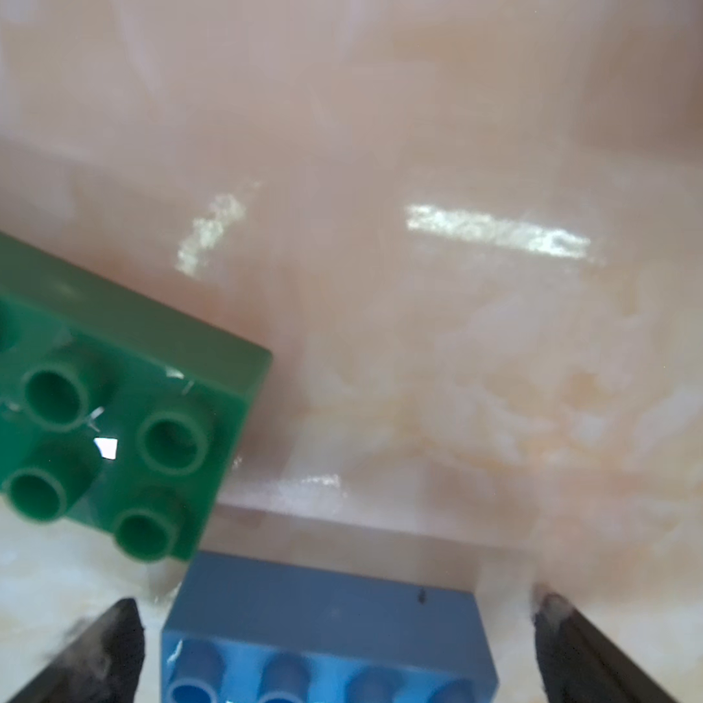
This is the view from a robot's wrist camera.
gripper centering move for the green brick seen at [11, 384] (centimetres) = 5 left, 6 up
